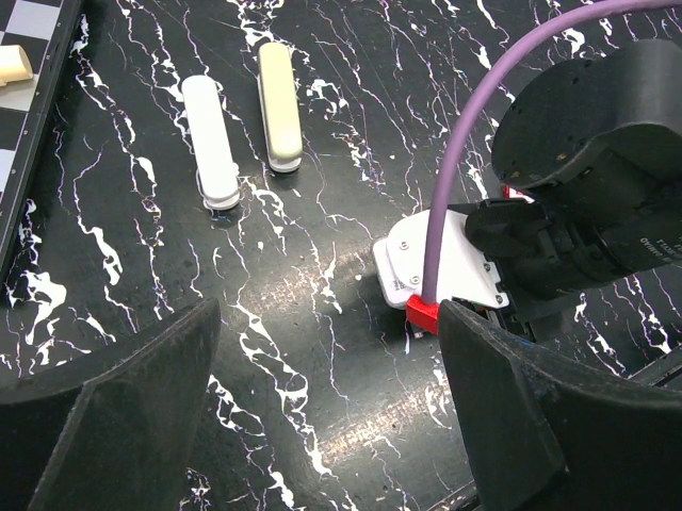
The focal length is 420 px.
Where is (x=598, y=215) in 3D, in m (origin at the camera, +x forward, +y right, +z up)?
(0.184, 0.118, 0.019)

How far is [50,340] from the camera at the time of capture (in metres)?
0.32

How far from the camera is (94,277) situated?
13.33 inches

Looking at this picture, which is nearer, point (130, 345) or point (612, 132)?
point (130, 345)

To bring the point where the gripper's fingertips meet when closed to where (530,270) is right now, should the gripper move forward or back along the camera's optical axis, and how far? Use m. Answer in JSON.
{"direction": "forward", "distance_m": 0.098}

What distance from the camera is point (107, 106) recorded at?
1.231 feet

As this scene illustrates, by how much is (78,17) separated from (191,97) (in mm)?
156

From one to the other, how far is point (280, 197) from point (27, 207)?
21.1 cm

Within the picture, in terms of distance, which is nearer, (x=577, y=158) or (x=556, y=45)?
(x=577, y=158)

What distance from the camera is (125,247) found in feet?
1.14

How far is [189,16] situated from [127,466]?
445 mm

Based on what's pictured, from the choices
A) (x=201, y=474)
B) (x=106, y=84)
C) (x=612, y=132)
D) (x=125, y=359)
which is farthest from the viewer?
(x=106, y=84)

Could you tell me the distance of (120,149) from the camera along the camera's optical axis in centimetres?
36.8

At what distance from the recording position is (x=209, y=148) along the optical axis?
0.33 meters

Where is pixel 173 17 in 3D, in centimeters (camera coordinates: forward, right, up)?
(40.8, -15.8, 23.9)

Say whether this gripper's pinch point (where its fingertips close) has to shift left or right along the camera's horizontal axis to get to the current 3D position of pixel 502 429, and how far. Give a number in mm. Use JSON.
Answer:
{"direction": "right", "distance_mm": 41}

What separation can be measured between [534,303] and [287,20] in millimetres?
366

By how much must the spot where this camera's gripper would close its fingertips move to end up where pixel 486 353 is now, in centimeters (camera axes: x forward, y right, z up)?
(-4.4, 4.1, -0.6)

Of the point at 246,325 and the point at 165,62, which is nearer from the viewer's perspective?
the point at 246,325

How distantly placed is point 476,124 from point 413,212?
0.415 feet

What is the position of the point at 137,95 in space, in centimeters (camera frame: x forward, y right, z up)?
(38.3, -18.1, 15.2)

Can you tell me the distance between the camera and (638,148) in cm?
14.9

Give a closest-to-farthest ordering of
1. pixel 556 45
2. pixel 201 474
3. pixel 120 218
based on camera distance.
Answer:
pixel 201 474 < pixel 120 218 < pixel 556 45

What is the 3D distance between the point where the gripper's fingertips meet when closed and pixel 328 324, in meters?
0.21

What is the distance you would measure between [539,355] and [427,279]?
0.368 feet

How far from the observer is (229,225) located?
36.7 centimetres

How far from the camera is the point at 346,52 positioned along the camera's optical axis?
430 millimetres
